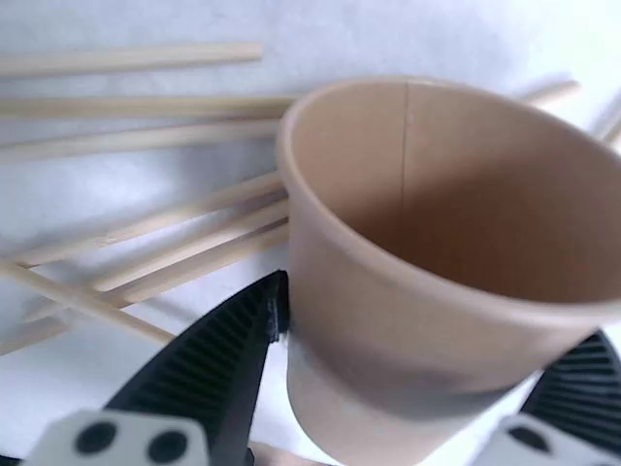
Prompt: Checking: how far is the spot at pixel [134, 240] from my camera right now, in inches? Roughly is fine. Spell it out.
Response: six inches

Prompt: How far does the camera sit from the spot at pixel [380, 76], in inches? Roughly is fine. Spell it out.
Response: four inches

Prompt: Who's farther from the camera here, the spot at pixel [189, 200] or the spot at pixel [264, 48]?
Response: the spot at pixel [189, 200]

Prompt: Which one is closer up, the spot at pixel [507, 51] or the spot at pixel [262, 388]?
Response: the spot at pixel [507, 51]

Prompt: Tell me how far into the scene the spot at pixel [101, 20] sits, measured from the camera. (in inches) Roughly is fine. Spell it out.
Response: four inches

